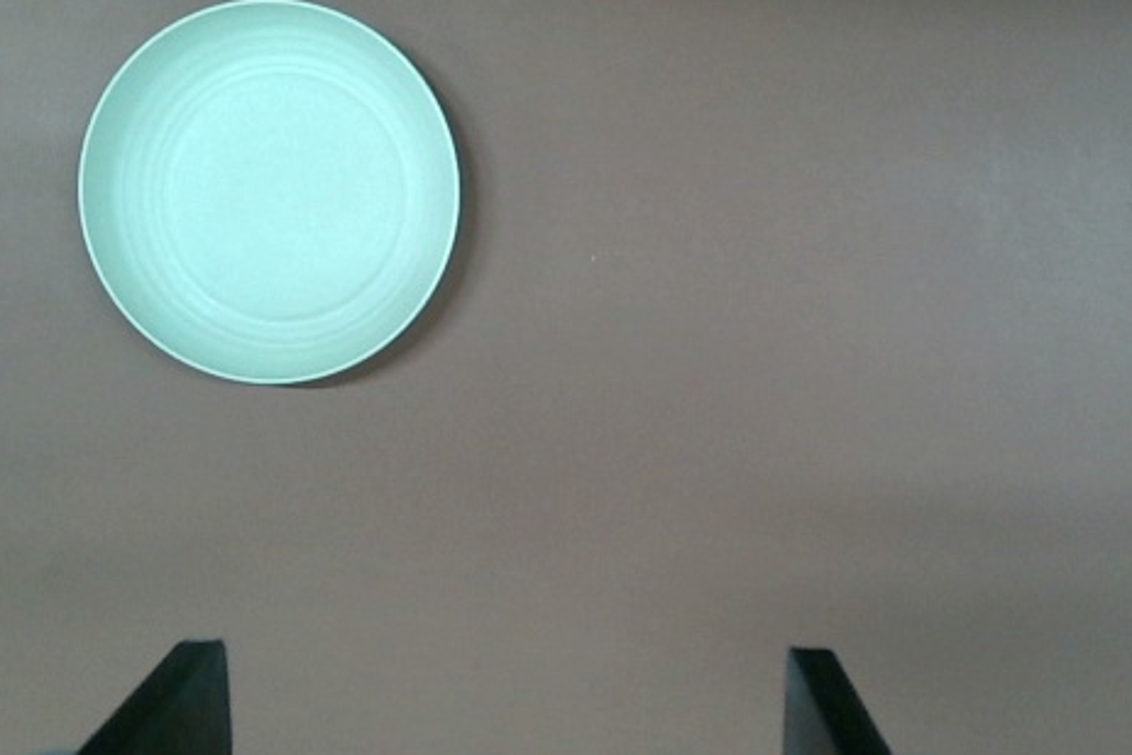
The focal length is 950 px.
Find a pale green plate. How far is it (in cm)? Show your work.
Pixel: (270, 167)
Edge pixels: (268, 1), (268, 382)
Span in the image = 382 - 1 = 381 px
True span ~ 22.7 cm
Depth = focal length * true span / span in the image = 950 * 22.7 / 381 = 56.6 cm
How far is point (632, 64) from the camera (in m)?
0.577
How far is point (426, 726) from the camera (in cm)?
58.5
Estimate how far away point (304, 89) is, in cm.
57.4
